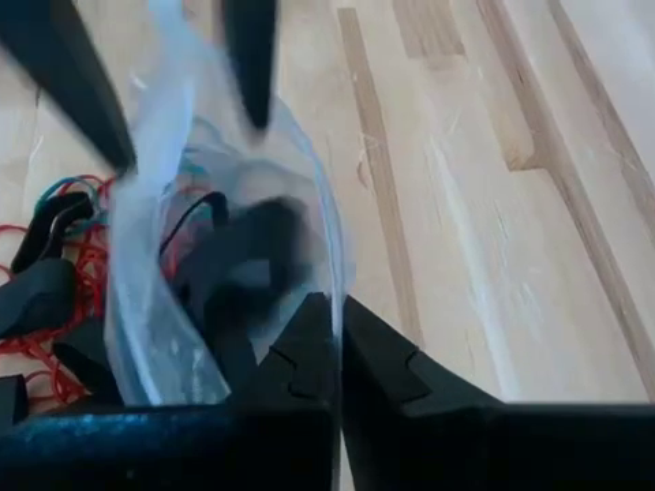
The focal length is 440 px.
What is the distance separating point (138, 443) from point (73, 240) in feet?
0.833

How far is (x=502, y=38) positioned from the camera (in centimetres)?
33.9

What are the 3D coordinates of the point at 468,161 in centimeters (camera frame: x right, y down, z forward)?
(9.0, -5.4, 29.2)

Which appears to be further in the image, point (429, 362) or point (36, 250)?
point (36, 250)

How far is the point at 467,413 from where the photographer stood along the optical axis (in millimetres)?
43

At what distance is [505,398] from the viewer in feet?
0.769

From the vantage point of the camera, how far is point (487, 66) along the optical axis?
0.327 metres

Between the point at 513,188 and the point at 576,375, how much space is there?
0.372 feet

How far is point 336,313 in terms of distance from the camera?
3.62 inches

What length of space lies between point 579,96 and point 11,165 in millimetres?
385

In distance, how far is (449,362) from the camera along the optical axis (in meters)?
0.240

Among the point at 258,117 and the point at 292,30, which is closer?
the point at 258,117

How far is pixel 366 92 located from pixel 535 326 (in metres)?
0.184

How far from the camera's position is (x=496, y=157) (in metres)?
0.295

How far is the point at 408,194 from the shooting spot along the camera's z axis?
0.279m

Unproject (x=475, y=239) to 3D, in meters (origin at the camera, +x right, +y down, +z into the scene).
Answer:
(0.087, -0.004, 0.270)
